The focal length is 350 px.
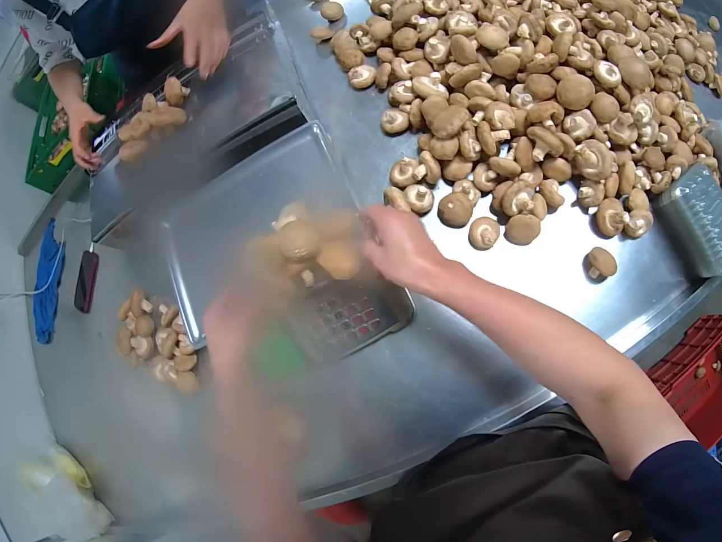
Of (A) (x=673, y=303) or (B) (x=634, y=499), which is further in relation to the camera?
(A) (x=673, y=303)

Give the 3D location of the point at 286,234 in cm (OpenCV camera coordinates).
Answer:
(-8.8, -4.2, 40.1)

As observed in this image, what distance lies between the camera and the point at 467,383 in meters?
0.504

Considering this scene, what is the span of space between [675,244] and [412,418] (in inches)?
22.24

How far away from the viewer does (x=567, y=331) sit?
0.950ft

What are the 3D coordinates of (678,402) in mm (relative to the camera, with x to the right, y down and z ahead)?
(1418, 616, 990)

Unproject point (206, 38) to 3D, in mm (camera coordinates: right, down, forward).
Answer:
(-241, -340, 395)

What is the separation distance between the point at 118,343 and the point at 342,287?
1.779ft

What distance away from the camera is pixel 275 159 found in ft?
1.721

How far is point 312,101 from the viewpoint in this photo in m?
0.639

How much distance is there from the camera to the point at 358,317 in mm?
514

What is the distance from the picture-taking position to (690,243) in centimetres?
38.7

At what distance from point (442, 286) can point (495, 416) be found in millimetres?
293

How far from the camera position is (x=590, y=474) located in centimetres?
22.0

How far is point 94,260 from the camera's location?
72.1 cm

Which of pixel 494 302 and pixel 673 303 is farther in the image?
pixel 673 303

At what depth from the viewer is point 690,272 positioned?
1.362 ft

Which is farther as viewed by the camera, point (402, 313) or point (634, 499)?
point (402, 313)

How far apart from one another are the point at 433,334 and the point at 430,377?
68mm

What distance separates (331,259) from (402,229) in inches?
3.99

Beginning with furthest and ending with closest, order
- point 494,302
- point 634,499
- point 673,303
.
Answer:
point 673,303, point 494,302, point 634,499

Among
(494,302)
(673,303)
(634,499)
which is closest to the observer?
(634,499)

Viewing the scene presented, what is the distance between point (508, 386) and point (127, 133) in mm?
781
